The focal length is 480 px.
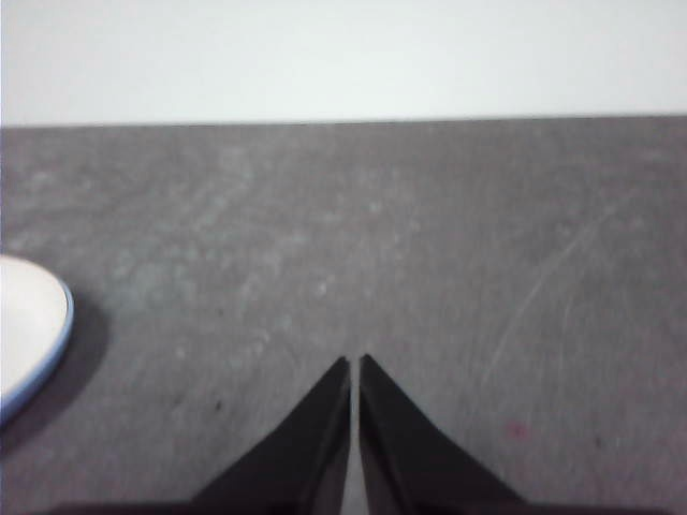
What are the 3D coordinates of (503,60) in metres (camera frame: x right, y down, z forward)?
(0.201, -0.259, 0.645)

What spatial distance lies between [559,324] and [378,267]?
0.444 feet

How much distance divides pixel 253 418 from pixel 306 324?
0.261 feet

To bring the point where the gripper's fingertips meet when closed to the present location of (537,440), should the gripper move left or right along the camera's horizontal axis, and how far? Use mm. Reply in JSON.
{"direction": "right", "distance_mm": 91}

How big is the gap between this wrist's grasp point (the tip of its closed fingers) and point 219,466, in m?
0.15

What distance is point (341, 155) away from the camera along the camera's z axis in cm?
59.1

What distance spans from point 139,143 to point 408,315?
0.51 meters

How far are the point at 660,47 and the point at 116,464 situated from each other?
2.408 feet

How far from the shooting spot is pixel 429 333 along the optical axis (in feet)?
1.02

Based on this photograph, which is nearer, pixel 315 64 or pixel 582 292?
pixel 582 292

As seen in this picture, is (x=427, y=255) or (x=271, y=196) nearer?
(x=427, y=255)

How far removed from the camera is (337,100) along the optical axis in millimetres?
694

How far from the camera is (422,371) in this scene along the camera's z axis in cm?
28.3

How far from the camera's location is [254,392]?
275 millimetres

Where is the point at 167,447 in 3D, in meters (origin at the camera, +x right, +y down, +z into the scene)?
(-0.093, 0.097, 0.247)

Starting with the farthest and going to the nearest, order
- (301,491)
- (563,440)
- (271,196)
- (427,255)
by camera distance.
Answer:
(271,196) → (427,255) → (563,440) → (301,491)

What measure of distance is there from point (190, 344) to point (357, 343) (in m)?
0.11

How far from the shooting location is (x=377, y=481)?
95mm

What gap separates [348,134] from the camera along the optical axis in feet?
2.16

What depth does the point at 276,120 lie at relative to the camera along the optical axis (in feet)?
2.36

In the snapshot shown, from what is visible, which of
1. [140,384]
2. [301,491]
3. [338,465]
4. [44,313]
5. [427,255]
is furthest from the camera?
[427,255]

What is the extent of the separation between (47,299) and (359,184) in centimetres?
30.4

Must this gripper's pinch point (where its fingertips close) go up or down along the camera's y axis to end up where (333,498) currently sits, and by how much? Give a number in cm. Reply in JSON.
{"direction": "down", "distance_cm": 1.8}

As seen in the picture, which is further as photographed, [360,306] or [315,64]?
[315,64]

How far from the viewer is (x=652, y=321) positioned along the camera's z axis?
0.31m

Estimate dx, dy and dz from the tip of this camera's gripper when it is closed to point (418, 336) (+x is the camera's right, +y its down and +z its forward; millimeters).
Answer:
(41, 22, 186)

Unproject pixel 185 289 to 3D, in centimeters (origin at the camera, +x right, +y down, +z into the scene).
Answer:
(-12.6, 2.5, 36.5)
